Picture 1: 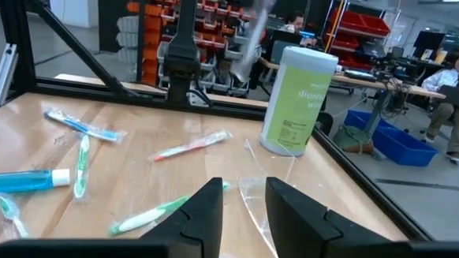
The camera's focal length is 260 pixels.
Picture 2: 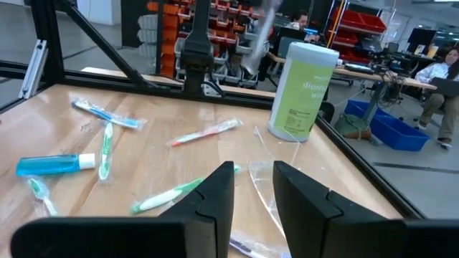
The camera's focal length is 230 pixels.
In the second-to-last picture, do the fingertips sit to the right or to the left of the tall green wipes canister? Left.
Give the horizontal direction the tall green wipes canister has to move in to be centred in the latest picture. Left.
